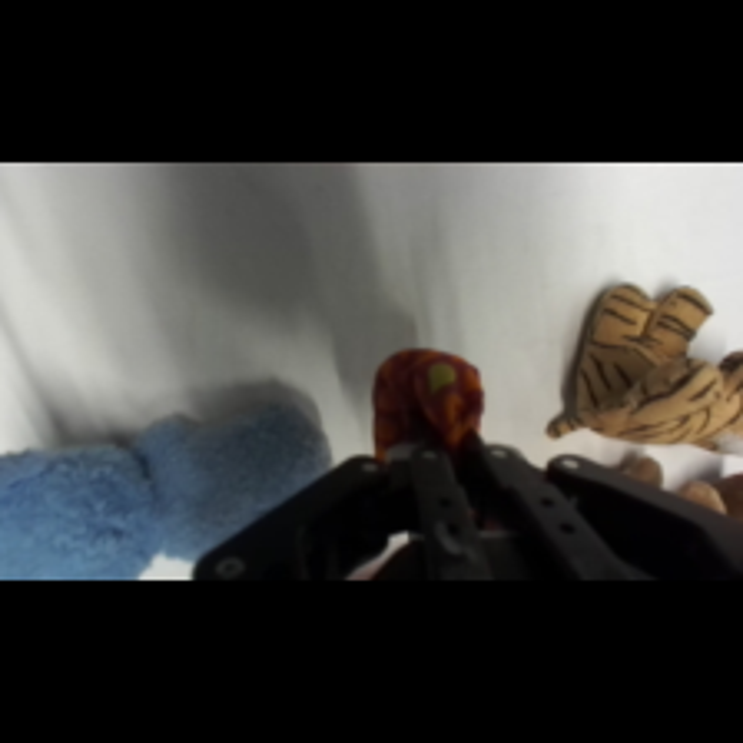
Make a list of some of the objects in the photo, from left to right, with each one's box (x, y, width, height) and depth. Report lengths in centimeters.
blue plush toy: [0, 405, 332, 175], 17.7 cm
tiger striped plush toy: [547, 285, 196, 169], 21.2 cm

